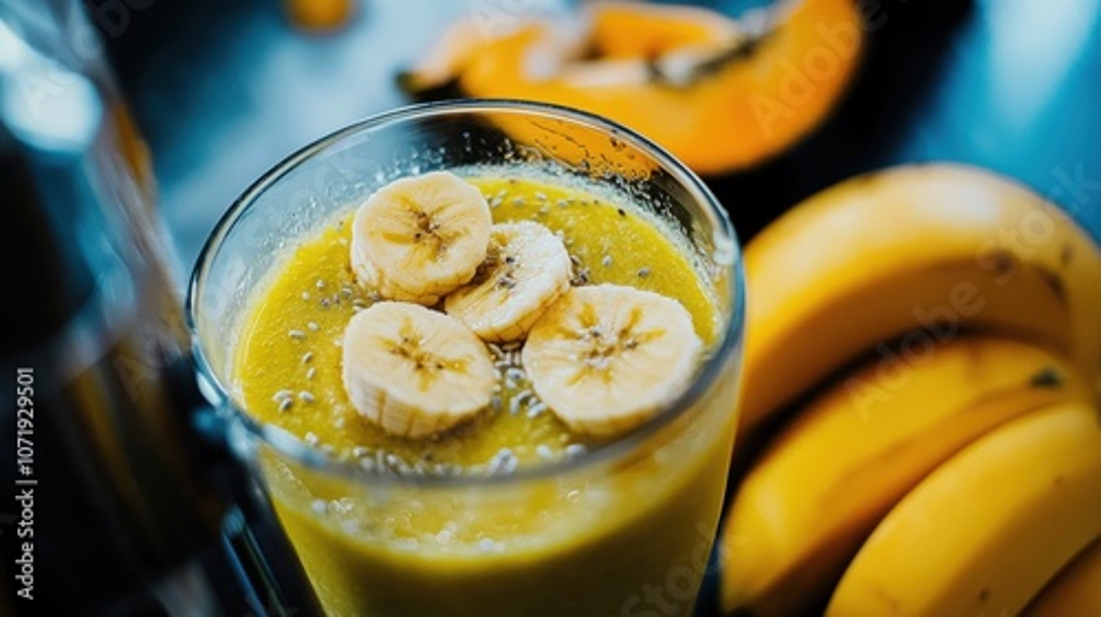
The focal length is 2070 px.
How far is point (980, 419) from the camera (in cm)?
41.2
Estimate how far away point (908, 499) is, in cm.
40.0
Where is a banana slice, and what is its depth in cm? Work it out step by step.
Location: (611, 358)
Opposite edges: (529, 375), (699, 338)
Apparent size = √((699 - 529)² + (375 - 338)²) = 174 px
Actual size ≈ 2.9 cm
Depth = focal length · actual size / apparent size = 2070 · 2.9 / 174 = 34.5 cm
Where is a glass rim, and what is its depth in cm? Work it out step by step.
Location: (489, 479)
Opposite edges: (190, 333), (740, 267)
Apparent size = √((740 - 190)² + (333 - 267)²) = 554 px
Actual size ≈ 8.8 cm
Depth = focal length · actual size / apparent size = 2070 · 8.8 / 554 = 32.9 cm
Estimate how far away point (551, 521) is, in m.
0.329
